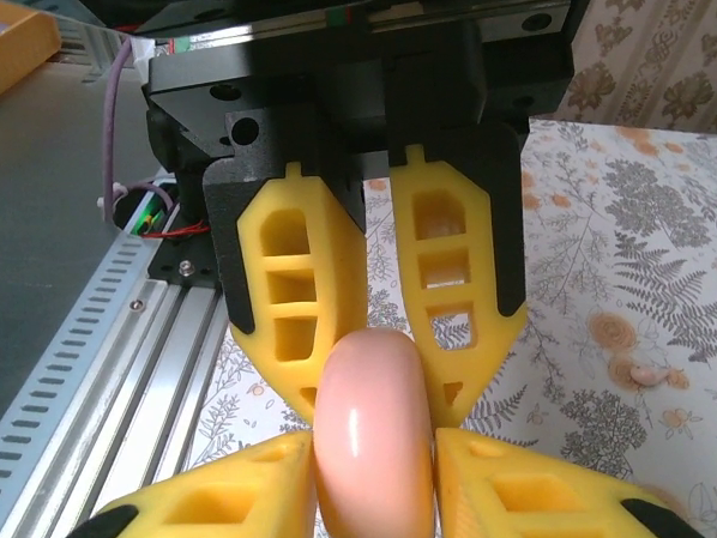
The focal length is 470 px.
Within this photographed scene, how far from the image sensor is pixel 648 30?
1.994ft

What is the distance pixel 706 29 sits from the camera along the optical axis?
0.600 m

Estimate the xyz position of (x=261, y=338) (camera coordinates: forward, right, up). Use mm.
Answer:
(106, -22, -16)

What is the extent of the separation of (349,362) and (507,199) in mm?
45

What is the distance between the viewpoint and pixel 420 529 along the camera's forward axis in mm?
79

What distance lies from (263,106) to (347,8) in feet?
0.090

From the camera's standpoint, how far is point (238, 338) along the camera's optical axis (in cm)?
10.7

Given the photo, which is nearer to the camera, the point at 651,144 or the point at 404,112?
the point at 404,112

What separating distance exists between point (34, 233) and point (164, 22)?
442 millimetres

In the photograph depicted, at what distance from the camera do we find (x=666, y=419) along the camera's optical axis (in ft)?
1.101

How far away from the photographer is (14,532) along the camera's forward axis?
0.276 meters

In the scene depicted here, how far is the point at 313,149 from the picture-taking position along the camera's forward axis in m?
0.097

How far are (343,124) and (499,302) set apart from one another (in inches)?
2.39

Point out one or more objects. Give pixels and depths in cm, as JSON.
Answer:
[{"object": "charging case", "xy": [373, 454], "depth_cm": 7.8}]

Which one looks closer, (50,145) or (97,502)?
(97,502)

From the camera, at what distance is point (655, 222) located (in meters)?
0.491

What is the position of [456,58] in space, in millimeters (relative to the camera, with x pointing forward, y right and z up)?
(90, 19, 41)

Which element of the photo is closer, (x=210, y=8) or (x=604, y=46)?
(x=210, y=8)
